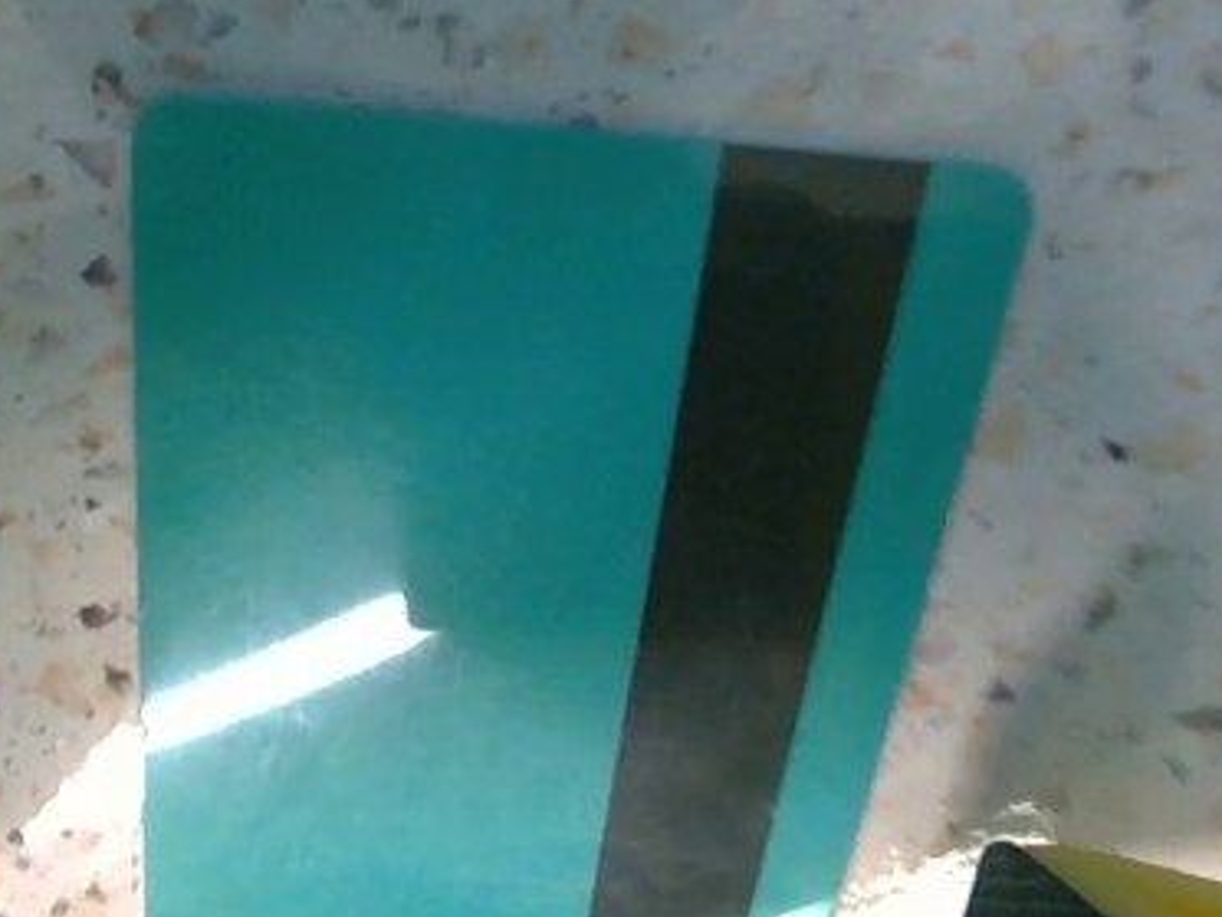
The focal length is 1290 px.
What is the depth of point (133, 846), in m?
0.10
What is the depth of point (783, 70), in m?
0.07
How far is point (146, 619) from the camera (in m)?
0.09
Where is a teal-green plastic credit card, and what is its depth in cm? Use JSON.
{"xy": [527, 622], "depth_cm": 9.0}
